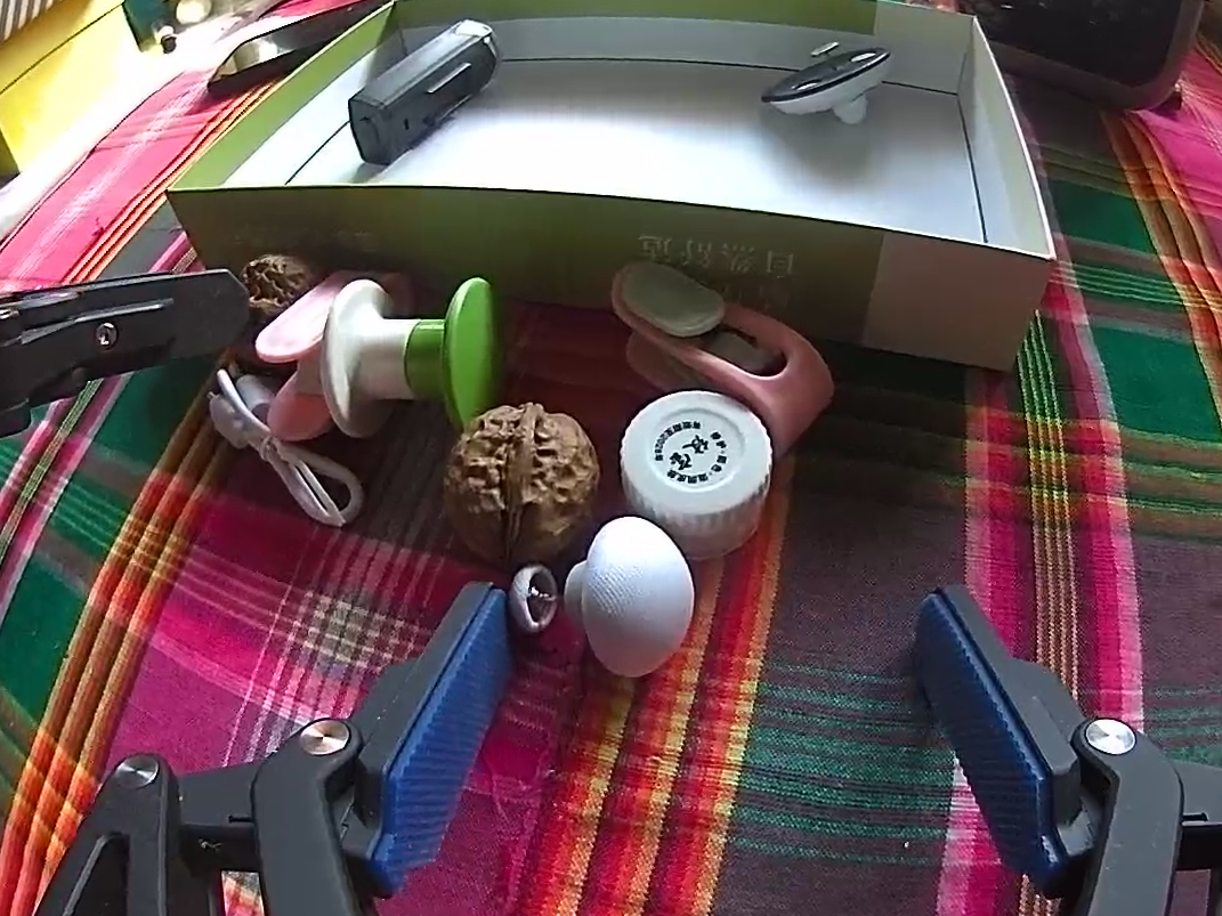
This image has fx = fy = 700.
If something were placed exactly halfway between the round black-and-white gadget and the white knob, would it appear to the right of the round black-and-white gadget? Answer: no
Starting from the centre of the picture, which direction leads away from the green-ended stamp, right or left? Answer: right
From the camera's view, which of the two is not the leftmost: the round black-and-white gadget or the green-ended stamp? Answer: the round black-and-white gadget
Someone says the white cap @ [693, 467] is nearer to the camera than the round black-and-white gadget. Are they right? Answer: yes
